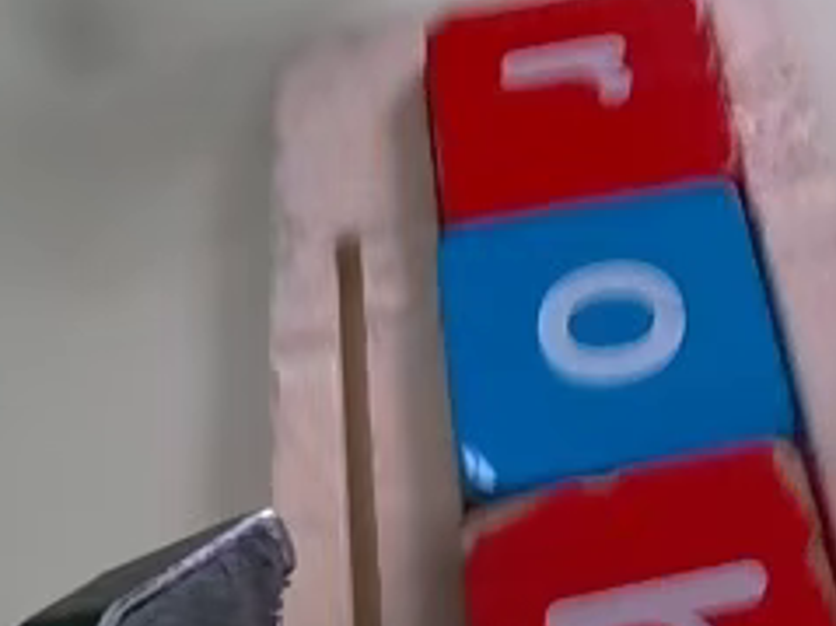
<question>Would you say the blue letter block is wider than 0.013 m? True or false?</question>
<answer>true</answer>
